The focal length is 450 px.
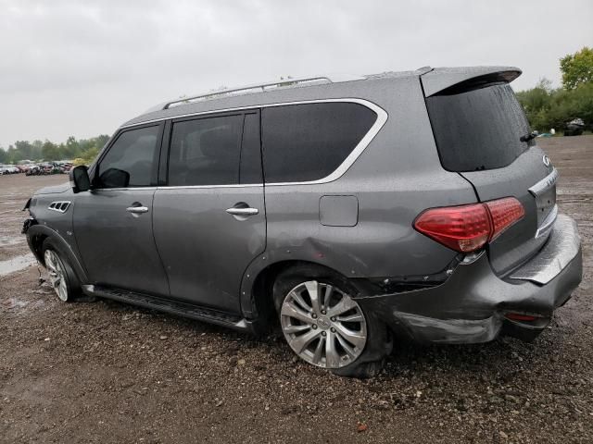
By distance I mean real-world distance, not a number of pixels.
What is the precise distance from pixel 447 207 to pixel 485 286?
1.51 ft

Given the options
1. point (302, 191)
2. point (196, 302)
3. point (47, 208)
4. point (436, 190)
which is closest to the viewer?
point (436, 190)

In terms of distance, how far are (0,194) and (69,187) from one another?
22.2 meters

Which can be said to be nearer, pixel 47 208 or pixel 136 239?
pixel 136 239

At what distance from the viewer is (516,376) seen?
9.14 ft

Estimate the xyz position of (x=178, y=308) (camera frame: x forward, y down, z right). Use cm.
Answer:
(358, 68, -93)

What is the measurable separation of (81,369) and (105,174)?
1669 mm

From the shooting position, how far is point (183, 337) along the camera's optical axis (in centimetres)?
376

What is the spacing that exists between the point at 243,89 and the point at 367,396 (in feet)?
7.25

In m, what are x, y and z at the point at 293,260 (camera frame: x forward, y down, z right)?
(2.84, 0.24, -0.02)

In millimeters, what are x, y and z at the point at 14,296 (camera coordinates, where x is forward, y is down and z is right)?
(5266, 867, -3279)

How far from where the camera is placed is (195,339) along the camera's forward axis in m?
3.70

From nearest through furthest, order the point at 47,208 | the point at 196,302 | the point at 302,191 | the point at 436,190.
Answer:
1. the point at 436,190
2. the point at 302,191
3. the point at 196,302
4. the point at 47,208

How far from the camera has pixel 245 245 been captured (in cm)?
298

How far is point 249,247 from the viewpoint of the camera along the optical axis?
117 inches

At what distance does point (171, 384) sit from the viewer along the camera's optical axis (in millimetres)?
3061

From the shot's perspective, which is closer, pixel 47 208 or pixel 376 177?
pixel 376 177

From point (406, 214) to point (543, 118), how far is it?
59.8 meters

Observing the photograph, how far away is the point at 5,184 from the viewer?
3388cm

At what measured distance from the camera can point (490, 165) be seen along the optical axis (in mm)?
2465

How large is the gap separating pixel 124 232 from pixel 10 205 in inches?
592

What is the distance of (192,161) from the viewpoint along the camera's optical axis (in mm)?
3391

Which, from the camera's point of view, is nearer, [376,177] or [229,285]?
[376,177]
